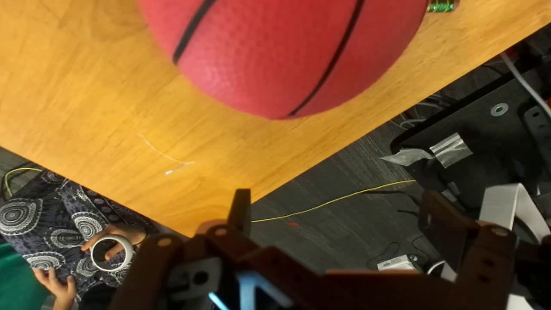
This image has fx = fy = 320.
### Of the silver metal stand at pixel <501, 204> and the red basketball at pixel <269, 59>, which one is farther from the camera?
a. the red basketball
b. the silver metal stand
b

